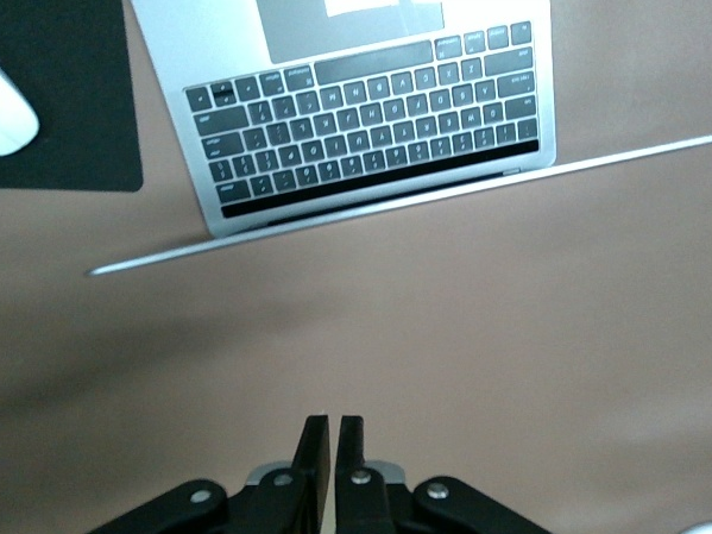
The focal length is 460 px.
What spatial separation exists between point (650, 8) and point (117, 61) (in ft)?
1.365

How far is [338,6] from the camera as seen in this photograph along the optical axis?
1.104 feet

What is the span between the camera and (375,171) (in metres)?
0.383

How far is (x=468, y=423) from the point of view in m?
0.491

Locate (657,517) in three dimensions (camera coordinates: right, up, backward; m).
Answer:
(0.385, -0.320, -0.573)

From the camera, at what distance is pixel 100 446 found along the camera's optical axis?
1.498 feet

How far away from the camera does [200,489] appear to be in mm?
111

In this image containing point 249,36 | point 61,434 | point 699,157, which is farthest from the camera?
point 61,434

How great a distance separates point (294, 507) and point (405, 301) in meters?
0.334

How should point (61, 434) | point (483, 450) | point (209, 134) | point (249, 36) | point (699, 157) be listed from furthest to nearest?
point (483, 450) → point (61, 434) → point (699, 157) → point (209, 134) → point (249, 36)

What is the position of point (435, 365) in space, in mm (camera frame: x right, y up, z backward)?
(80, -99, -461)

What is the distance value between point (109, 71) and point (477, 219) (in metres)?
0.315

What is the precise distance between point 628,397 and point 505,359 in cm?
16.0

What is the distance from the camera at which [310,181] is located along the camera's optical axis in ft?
1.247

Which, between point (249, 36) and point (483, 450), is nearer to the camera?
point (249, 36)

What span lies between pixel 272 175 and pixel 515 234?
22.3 cm

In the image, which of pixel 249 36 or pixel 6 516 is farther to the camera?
pixel 6 516

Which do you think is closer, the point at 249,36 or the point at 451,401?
the point at 249,36

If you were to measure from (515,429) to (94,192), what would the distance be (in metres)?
0.471

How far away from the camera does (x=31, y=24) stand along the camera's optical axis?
0.327 metres

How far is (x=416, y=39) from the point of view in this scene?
35.0cm

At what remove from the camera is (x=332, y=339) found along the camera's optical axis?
0.439 m

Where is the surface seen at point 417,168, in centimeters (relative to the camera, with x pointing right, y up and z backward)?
(5.2, 8.3, -38.5)
